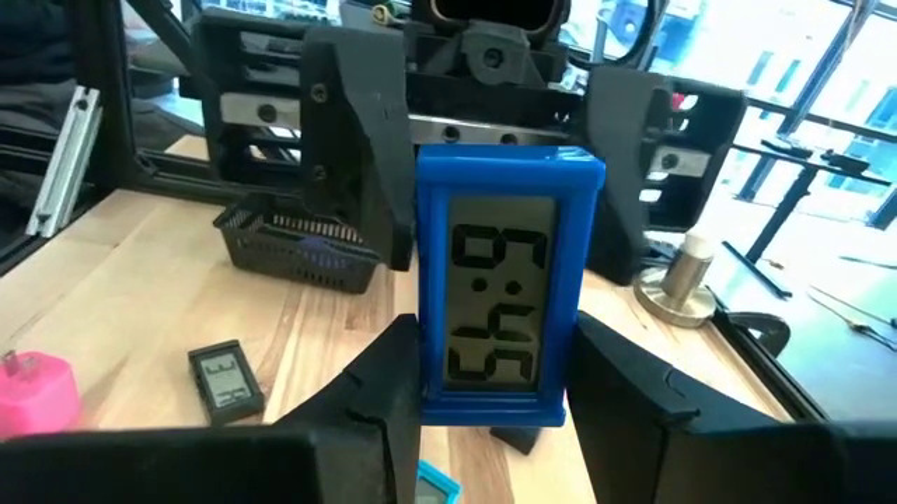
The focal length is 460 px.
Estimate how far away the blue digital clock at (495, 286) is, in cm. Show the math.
Actual span ≈ 3.1 cm
Opposite edges: (419, 286), (579, 286)
Apparent span = 579 - 419 = 160 px
Distance = focal length × actual span / apparent span = 460 × 3.1 / 160 = 8.9 cm
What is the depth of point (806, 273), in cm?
317.1
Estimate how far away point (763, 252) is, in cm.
319.9
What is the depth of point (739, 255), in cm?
317.3
